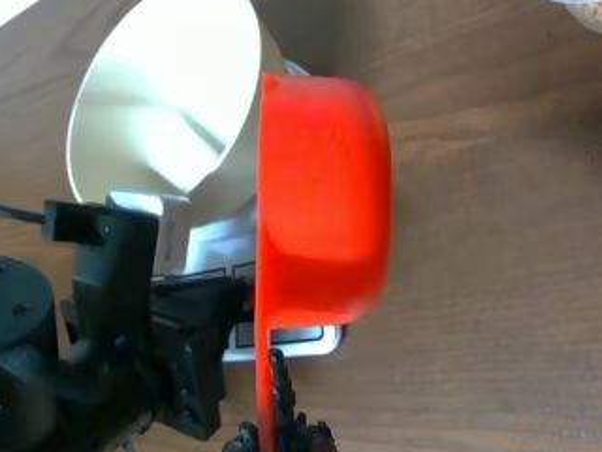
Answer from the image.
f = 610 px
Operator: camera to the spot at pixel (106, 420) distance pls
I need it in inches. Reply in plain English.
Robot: Roughly 10.9 in.
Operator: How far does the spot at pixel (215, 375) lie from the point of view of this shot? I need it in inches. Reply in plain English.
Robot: Around 12.3 in.
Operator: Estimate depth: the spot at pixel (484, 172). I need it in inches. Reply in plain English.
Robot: I'd estimate 14.2 in.
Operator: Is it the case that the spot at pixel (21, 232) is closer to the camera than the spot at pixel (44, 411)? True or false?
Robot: False
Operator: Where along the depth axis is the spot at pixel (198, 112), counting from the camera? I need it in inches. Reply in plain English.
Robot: 17.8 in or so.
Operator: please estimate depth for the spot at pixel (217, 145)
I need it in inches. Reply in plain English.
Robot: About 17.4 in from the camera.
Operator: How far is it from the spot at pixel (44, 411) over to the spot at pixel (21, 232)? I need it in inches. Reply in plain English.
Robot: I get 16.7 in.
